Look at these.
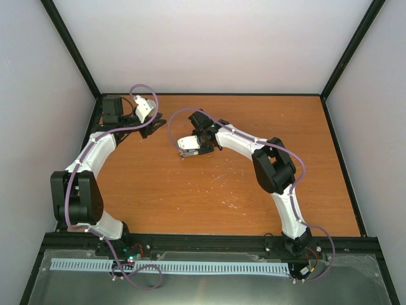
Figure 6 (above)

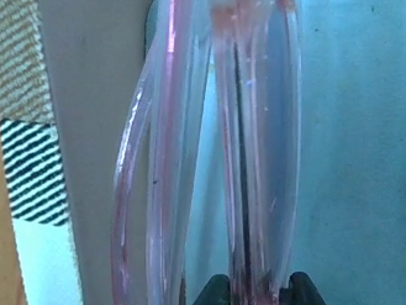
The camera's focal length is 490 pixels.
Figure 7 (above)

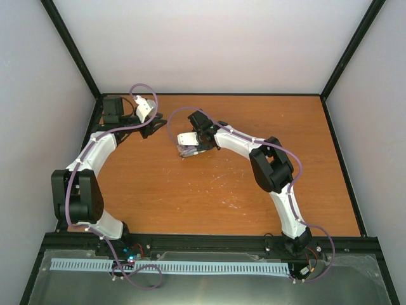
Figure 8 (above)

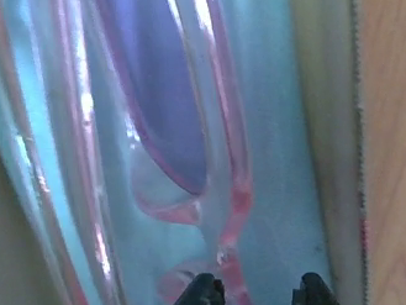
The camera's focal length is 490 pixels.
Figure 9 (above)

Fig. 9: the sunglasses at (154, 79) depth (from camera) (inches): 4.4
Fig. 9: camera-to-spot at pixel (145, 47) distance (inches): 4.3
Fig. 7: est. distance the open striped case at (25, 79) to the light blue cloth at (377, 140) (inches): 3.1
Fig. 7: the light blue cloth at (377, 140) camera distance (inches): 4.4
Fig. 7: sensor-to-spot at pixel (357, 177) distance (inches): 4.6
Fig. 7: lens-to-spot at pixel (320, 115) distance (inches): 4.5
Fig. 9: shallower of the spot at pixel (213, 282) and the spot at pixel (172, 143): spot at pixel (213, 282)
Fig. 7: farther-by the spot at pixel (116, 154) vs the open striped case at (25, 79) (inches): 0.9
